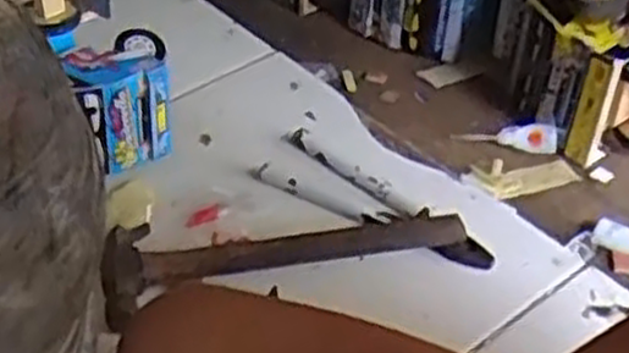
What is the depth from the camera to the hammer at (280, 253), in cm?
78.0
